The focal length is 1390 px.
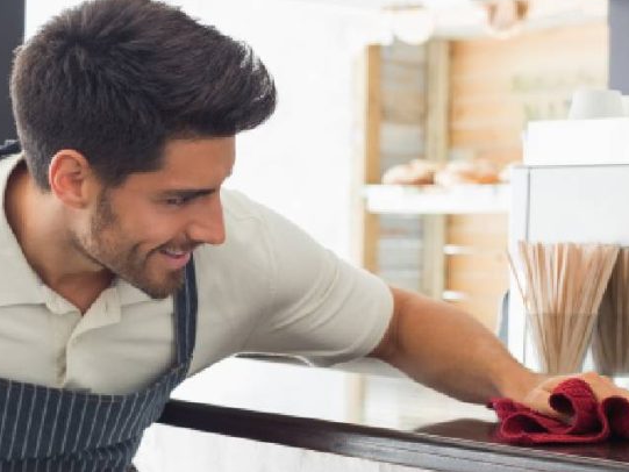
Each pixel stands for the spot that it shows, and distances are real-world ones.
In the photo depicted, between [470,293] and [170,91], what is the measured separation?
6150mm

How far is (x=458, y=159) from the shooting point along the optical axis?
7718 mm

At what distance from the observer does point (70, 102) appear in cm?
156

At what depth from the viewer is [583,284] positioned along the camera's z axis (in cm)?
188

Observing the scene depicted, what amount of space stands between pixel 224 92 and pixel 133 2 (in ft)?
0.51

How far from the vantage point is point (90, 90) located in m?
1.55

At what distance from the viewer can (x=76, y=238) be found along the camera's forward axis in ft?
5.31

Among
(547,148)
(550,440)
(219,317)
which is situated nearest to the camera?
(550,440)

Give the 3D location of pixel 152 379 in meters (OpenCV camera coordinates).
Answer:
(-0.20, 0.18, 1.75)

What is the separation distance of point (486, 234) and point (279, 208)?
1138 millimetres

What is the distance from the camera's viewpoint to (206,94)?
151 cm

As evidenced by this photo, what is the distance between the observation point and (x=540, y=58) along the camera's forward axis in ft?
24.2

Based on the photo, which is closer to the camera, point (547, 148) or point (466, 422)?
point (466, 422)

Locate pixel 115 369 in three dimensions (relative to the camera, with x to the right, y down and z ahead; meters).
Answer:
(-0.25, 0.17, 1.71)

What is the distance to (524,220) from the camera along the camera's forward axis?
297 cm

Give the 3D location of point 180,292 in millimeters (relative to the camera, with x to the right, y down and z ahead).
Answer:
(-164, 69, 1704)

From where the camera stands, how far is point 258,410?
5.70ft

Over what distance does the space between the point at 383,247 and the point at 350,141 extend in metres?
0.59

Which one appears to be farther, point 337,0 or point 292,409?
point 337,0

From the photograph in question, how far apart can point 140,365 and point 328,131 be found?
5611 millimetres

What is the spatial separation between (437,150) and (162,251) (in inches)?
244

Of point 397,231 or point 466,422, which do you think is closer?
point 466,422

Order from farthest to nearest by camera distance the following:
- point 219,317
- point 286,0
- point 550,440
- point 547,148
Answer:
point 286,0 → point 547,148 → point 219,317 → point 550,440
